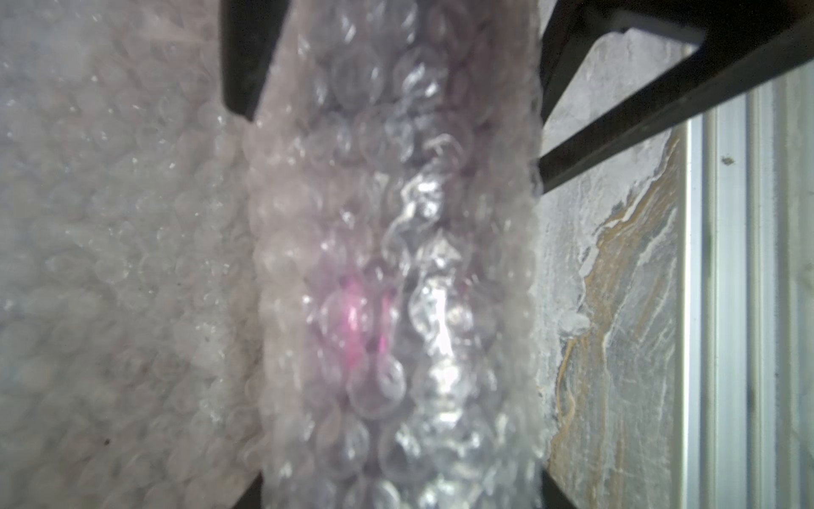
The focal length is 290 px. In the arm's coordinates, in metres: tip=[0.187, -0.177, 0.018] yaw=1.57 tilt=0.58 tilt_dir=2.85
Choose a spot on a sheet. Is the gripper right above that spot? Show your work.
Sheet: pixel (111, 264)
Going straight down, the gripper lands at: (395, 411)
Gap right in the image: about -0.091 m
Gap up in the image: about 0.050 m
Image right, in the arm's axes = (cos(yaw), sin(yaw)) = (cos(1.57), sin(1.57)) = (0.001, 1.000)
Image up, in the arm's axes = (-sin(yaw), cos(yaw)) = (-1.000, 0.001)
Move = gap right * image right + gap up * image up = -0.091 * (0.001, 1.000) + 0.050 * (-1.000, 0.001) = (-0.050, -0.091) m
Goal = tip + move = (0.187, -0.177) + (-0.050, -0.091) = (0.137, -0.268) m
Distance to move = sqrt((-0.050)^2 + (-0.091)^2) = 0.104 m
Lined up (within 0.02 m)? 0.104 >= 0.02, so no
